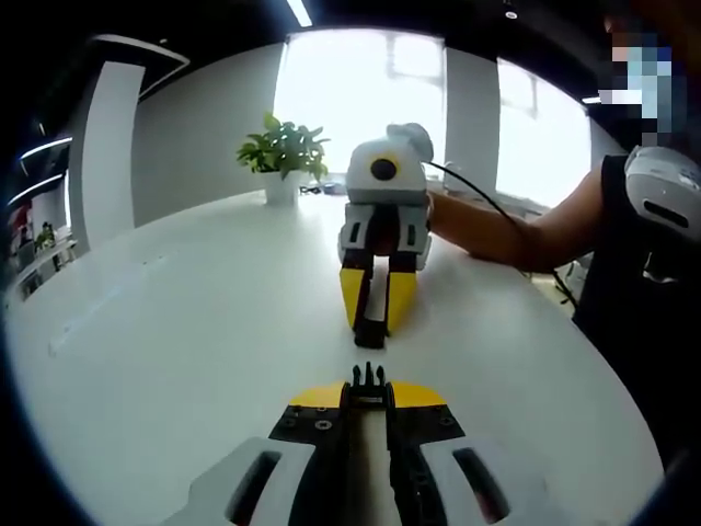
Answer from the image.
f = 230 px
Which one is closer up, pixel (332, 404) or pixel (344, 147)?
pixel (332, 404)
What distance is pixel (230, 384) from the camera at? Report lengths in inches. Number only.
4.7
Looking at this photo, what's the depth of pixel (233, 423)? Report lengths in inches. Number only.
3.8
